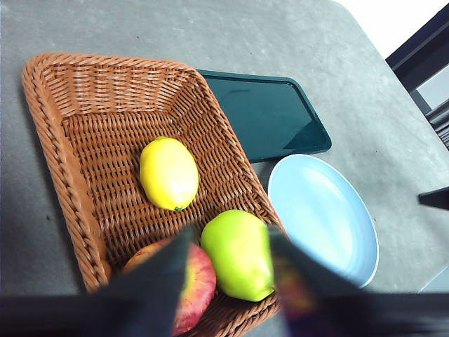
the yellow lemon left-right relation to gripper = left
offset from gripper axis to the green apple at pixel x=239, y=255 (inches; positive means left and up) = [+0, -4]
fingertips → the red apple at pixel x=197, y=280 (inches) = 5
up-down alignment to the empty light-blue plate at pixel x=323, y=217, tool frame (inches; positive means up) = -6
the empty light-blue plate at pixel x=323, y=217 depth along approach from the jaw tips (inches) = 12
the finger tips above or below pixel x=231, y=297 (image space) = above
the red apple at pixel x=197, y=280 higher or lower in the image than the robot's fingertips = lower
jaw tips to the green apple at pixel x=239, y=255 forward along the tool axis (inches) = 5
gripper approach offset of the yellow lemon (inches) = 6
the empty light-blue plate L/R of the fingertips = right
